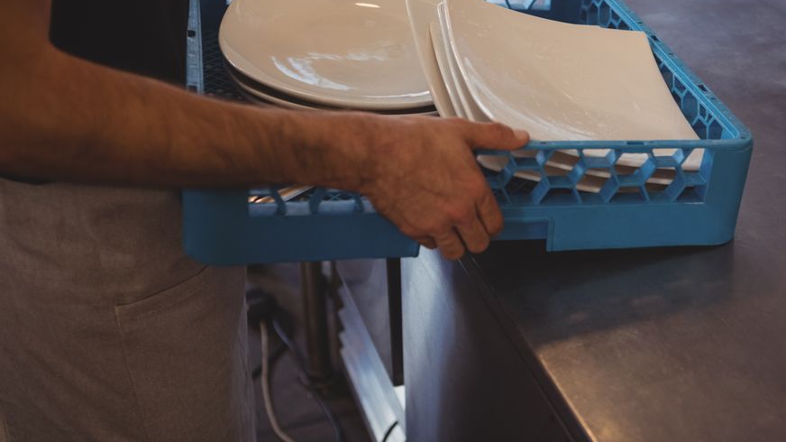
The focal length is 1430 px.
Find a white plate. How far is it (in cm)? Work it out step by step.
Pixel: (562, 76)
Edge pixels: (448, 29), (697, 136)
Apparent span = √((697 − 448)² + (136 − 29)²) = 271 px
Real span ≈ 24.6 cm
Depth = focal length × real span / apparent span = 1430 × 24.6 / 271 = 129.8 cm
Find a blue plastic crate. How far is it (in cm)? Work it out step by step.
Pixel: (514, 195)
Edge pixels: (187, 86), (747, 160)
Apparent span = √((747 − 187)² + (160 − 86)²) = 565 px
Real span ≈ 47.6 cm
Depth = focal length × real span / apparent span = 1430 × 47.6 / 565 = 120.5 cm
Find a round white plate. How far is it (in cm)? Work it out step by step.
Pixel: (326, 44)
Edge pixels: (223, 23), (420, 65)
Apparent span = √((420 − 223)² + (65 − 23)²) = 201 px
Real span ≈ 19.7 cm
Depth = focal length × real span / apparent span = 1430 × 19.7 / 201 = 140.2 cm
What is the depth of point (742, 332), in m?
1.165
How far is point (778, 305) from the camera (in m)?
1.190
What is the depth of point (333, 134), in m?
1.155
